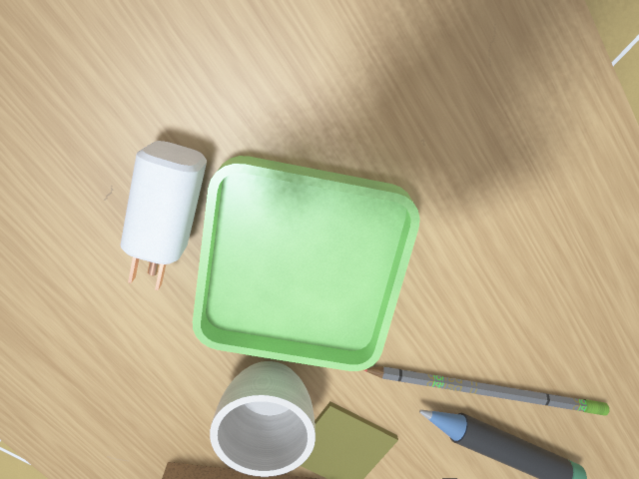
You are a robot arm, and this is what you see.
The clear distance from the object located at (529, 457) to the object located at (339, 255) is 47 mm.
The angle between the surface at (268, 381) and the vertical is 4°.
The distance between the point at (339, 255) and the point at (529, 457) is 166 mm.
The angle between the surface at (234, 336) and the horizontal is 88°.
